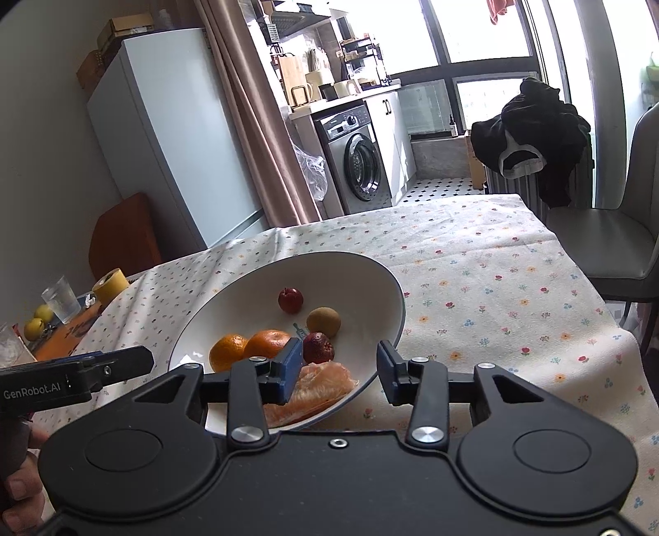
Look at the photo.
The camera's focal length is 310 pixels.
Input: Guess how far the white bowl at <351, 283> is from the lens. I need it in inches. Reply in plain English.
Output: The camera sees the white bowl at <351, 283> at a depth of 11.1 inches.
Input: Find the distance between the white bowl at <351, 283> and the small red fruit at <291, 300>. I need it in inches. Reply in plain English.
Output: Taking depth into account, the white bowl at <351, 283> and the small red fruit at <291, 300> are 2.4 inches apart.
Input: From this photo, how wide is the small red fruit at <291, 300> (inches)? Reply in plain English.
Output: The width of the small red fruit at <291, 300> is 1.0 inches.
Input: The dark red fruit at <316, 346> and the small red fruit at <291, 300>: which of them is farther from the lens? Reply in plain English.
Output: Of the two, the dark red fruit at <316, 346> and the small red fruit at <291, 300>, the farther is the small red fruit.
